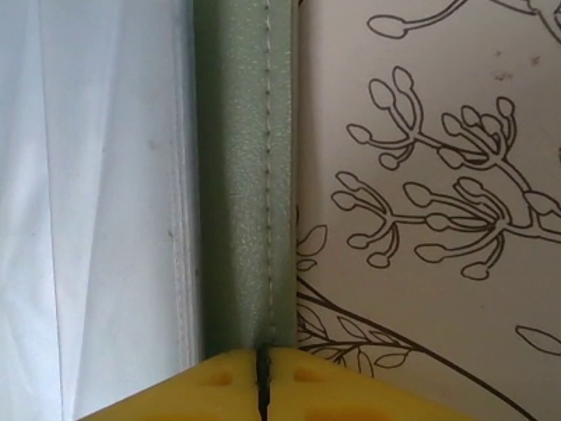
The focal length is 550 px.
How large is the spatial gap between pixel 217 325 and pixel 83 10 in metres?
0.06

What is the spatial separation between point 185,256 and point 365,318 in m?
0.03

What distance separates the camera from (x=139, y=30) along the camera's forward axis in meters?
0.08

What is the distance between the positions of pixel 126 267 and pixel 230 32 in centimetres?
4.2

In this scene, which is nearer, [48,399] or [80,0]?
[80,0]

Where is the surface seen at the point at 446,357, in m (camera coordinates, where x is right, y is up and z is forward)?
(0.025, -0.022, 0.087)

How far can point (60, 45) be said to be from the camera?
3.24 inches

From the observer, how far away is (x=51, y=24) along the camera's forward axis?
8.2 cm

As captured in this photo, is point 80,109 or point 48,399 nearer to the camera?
point 80,109

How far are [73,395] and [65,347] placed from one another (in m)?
0.01

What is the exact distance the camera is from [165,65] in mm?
77

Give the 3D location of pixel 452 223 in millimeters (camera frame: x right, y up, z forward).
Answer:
(25, -2, 80)

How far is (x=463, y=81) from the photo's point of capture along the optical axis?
0.07 m

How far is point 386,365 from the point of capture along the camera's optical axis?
91mm

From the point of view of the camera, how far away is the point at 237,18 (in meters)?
0.08

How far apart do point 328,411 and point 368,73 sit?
0.152ft

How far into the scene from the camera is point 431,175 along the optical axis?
3.12 inches

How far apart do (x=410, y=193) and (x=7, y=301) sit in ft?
0.26

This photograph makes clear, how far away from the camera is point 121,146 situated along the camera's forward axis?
0.273 feet

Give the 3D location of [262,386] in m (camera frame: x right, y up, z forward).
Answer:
(-0.003, -0.025, 0.079)

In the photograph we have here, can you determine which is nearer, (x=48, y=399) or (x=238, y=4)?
(x=238, y=4)
